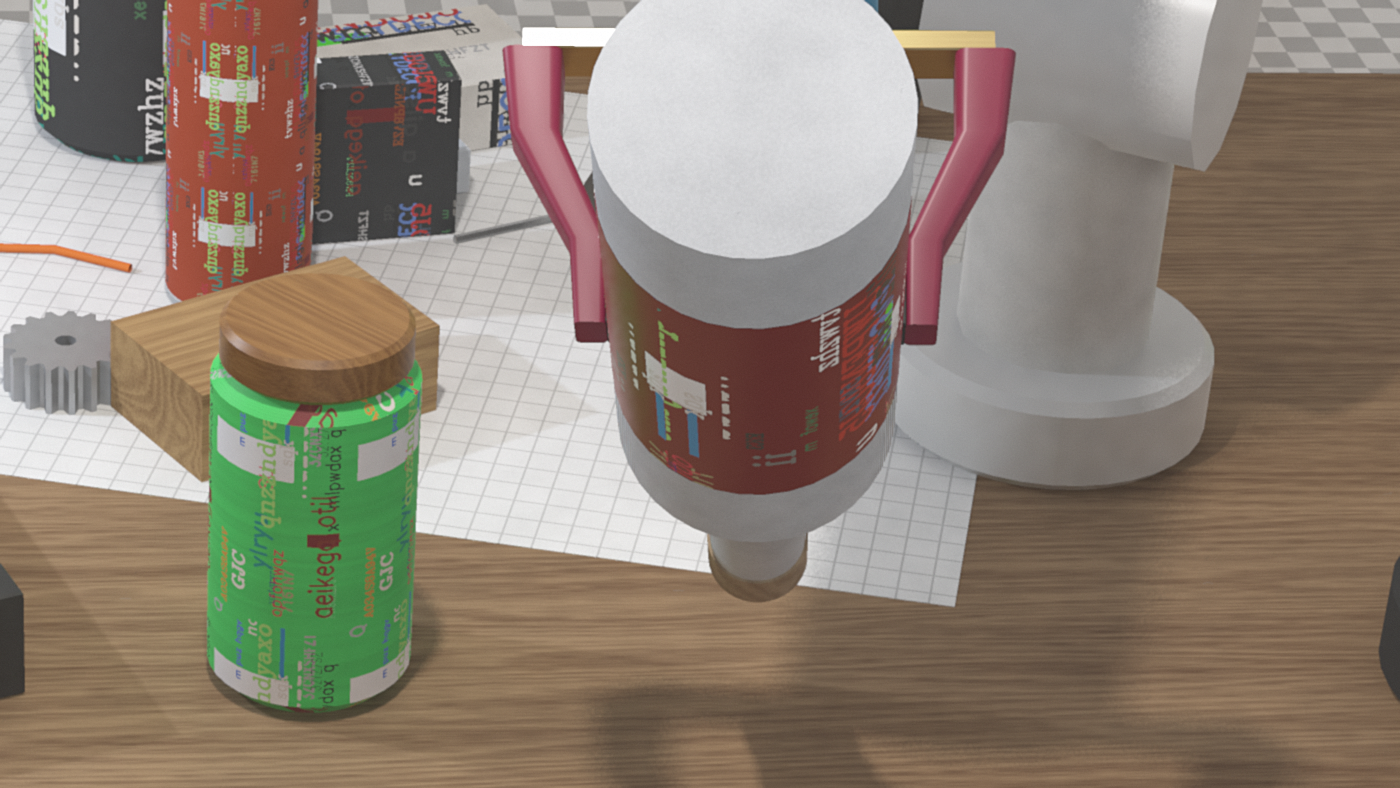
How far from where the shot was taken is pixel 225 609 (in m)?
1.202

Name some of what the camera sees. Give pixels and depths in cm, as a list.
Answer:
- gear (59,362): 135.7 cm
- bottle (754,264): 89.3 cm

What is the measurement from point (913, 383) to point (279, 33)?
0.252 m

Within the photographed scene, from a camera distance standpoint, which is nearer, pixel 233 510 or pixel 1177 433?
pixel 233 510

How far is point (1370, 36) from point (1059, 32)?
2035 millimetres

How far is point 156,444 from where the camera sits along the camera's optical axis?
1348 millimetres

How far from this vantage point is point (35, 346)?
136.5 centimetres

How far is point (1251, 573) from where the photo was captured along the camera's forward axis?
4.353ft

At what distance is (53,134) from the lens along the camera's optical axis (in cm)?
153.3

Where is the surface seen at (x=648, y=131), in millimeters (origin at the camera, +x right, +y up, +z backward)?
(-12, 60, -903)

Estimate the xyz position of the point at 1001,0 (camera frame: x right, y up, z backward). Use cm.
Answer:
(10.0, 13.0, -130.1)

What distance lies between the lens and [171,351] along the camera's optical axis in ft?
4.383

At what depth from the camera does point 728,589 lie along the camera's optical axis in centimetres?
117.5

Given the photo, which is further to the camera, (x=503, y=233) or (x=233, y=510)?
(x=503, y=233)

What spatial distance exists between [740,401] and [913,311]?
0.289 ft

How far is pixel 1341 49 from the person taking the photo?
10.655 ft

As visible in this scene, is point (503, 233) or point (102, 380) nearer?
point (102, 380)

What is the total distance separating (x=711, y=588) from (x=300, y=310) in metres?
0.191
